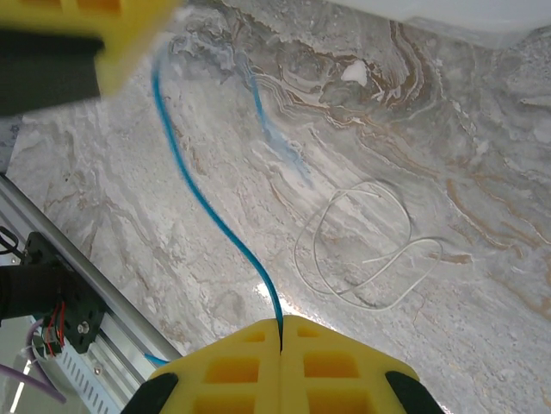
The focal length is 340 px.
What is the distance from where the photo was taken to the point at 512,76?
0.202 m

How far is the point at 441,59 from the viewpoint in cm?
22.3

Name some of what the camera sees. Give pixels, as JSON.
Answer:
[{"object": "whitish cable", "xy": [369, 250]}, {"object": "blue cable", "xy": [206, 207]}]

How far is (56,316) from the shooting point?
16.14 inches

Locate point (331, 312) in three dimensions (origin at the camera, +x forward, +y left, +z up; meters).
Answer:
(0.248, -0.040, -0.078)

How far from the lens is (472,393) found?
0.199 m

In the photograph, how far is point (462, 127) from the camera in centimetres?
21.3

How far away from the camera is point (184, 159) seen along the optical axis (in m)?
0.341

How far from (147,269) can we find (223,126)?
17.1 cm

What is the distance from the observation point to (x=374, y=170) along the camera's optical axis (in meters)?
0.241

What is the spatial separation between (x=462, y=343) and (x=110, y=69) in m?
0.229

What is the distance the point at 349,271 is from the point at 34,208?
0.490 meters

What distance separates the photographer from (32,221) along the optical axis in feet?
1.636

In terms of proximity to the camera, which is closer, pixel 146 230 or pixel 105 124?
pixel 146 230

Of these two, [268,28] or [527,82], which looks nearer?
[527,82]

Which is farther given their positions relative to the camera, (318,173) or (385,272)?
(318,173)

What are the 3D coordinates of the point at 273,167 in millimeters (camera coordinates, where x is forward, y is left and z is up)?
(285, 3, 33)

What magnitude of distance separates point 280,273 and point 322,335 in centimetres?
19.6
